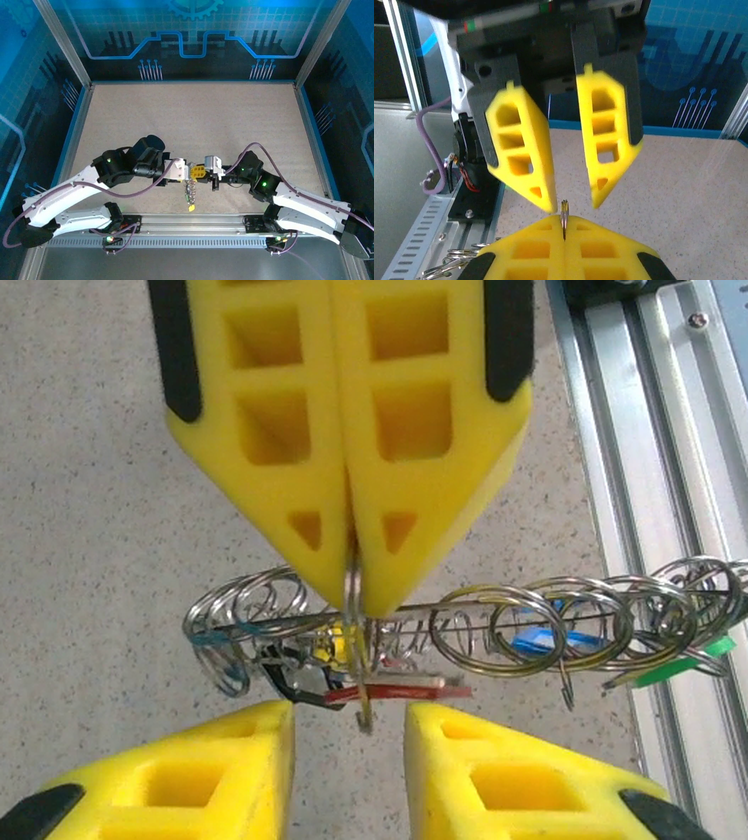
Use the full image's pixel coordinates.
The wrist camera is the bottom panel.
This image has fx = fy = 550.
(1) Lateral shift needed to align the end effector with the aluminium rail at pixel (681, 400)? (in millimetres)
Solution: right by 190 millimetres
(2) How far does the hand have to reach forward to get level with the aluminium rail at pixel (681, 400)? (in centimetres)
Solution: approx. 24.9 centimetres
